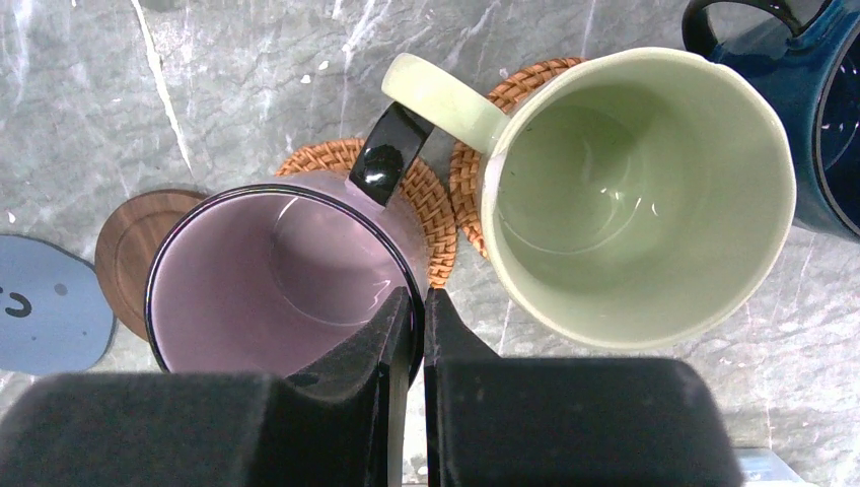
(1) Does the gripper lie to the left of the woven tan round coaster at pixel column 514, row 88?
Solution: Yes.
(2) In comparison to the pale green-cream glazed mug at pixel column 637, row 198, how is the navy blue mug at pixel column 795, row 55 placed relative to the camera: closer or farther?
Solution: Closer.
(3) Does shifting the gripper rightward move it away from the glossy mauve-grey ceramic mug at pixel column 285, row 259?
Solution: Yes.
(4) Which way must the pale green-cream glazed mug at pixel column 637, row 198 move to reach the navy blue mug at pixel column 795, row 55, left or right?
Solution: Right.
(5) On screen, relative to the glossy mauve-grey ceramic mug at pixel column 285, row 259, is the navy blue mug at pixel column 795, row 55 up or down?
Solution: Up.
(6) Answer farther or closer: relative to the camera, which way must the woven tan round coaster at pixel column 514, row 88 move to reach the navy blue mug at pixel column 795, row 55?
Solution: Closer.
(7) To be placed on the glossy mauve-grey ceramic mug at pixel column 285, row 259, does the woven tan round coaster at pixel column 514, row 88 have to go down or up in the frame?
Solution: Down.
